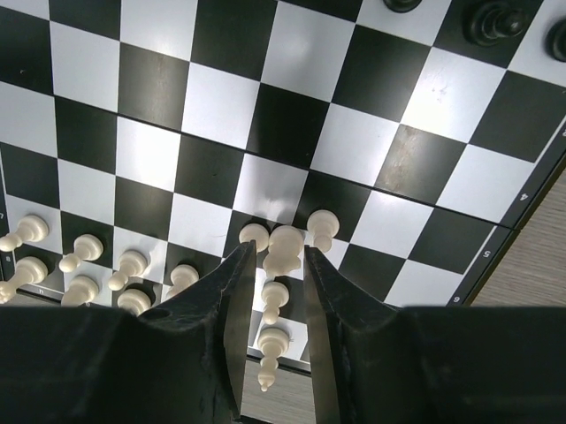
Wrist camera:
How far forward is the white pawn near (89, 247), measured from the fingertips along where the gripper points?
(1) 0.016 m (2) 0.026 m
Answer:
2
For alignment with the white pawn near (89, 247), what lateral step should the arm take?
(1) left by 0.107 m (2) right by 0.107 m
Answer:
1
